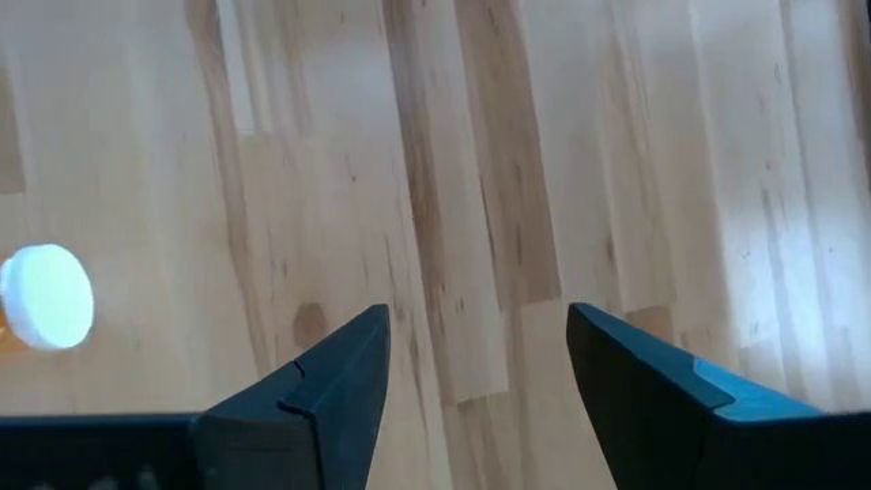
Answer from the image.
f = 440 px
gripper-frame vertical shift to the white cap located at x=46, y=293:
0.026m down
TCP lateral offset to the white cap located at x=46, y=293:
0.174m to the left
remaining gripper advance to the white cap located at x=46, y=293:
0.065m
